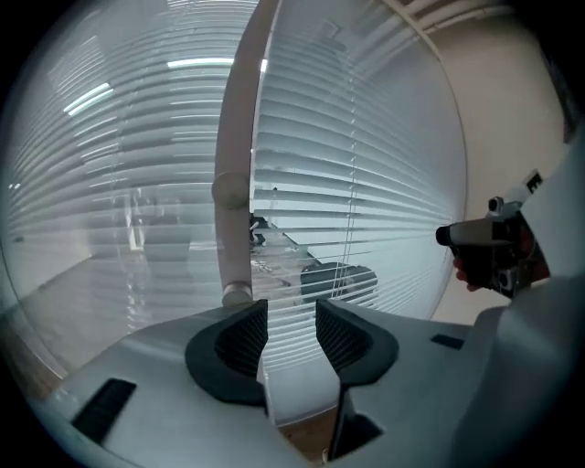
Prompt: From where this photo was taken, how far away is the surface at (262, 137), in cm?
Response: 15.5 cm, roughly.

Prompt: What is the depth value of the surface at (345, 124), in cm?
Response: 18.9 cm from the camera.

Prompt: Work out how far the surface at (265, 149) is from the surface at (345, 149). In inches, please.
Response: Just about 5.1 in.

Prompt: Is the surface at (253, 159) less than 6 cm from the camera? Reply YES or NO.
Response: NO.

